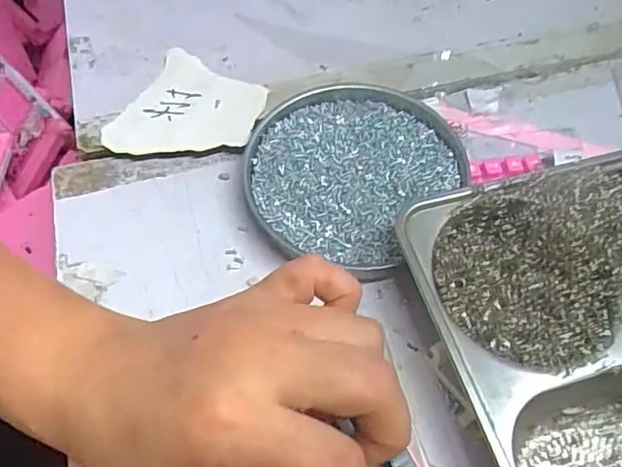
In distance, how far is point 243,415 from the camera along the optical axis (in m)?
0.183

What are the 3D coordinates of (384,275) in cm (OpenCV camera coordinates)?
(4.4, 2.5, 35.1)

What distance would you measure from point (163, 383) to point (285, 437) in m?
0.044

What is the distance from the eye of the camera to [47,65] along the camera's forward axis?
32.68 inches

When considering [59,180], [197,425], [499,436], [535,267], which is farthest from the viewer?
[59,180]

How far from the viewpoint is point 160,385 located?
0.638 ft

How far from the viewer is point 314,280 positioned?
0.756 feet

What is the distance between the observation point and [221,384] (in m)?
0.185

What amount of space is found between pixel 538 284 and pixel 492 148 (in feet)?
0.417

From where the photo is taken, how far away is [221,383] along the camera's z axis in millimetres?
186

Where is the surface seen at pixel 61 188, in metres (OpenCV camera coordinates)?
(-0.160, -0.029, 0.380)

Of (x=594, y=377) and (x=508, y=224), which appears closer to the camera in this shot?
(x=594, y=377)

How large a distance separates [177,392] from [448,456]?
17.2 centimetres

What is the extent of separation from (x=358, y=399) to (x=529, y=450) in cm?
14.8

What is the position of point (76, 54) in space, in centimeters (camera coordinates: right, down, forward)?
(-17.1, -13.1, 43.3)

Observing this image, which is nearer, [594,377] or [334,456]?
[334,456]

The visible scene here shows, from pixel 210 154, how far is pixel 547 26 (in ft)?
0.917

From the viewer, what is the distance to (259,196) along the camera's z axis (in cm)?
37.1

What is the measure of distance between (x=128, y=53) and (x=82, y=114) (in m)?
0.064

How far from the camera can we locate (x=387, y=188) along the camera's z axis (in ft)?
1.228

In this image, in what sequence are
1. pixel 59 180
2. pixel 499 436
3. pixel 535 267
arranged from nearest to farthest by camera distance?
pixel 499 436 → pixel 535 267 → pixel 59 180

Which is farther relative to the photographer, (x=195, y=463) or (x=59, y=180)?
(x=59, y=180)

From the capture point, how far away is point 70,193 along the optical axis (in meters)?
0.379
